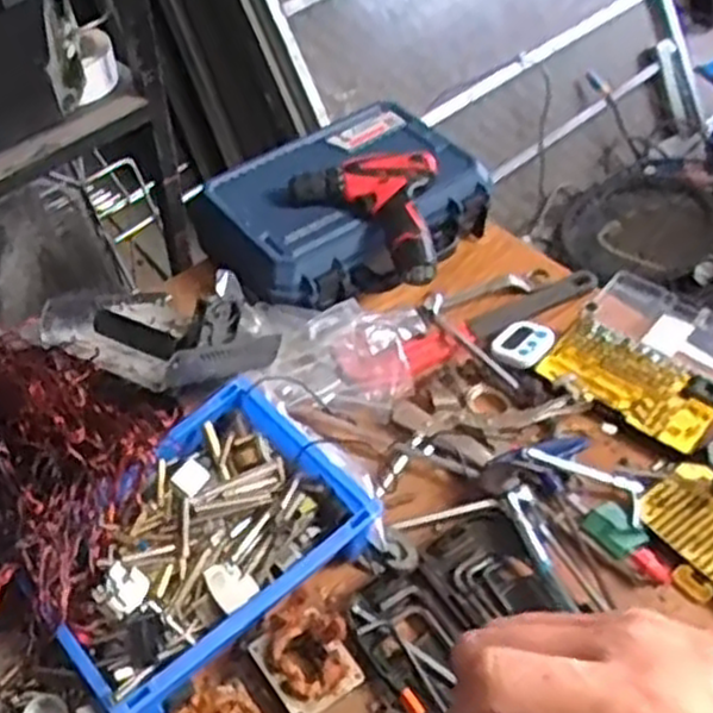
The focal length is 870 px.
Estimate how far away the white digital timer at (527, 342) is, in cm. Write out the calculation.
Edge pixels: (490, 345), (554, 345)
Real size ≈ 7.8 cm
Size in the image = 554 − 490 = 64 px
Depth = focal length × real size ÷ size in the image = 870 × 7.8 ÷ 64 = 106.0 cm
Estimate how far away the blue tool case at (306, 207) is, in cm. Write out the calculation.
Edge pixels: (215, 265), (467, 151)
Real size ≈ 37.3 cm
Size in the image = √((467 − 215)² + (265 − 151)²) = 277 px
Depth = focal length × real size ÷ size in the image = 870 × 37.3 ÷ 277 = 117.2 cm
